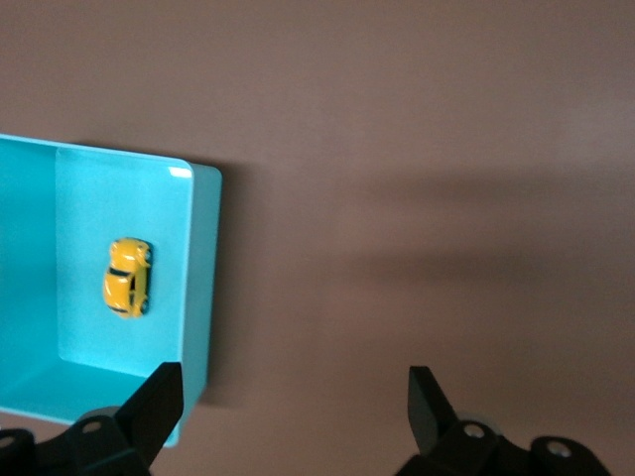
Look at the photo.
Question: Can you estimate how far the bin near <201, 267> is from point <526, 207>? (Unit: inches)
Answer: Somewhere around 14.7 in.

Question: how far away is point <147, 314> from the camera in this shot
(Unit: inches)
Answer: About 20.3 in from the camera.

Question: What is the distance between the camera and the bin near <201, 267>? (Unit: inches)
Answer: Looks like 17.3 in.

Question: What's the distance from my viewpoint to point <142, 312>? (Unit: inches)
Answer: 19.9 in, roughly.

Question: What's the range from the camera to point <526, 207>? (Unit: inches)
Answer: Point <526, 207> sits about 17.0 in away.

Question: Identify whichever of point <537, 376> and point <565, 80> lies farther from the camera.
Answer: The more distant is point <537, 376>.

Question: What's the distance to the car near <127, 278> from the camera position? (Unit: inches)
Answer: The car near <127, 278> sits about 18.4 in away.

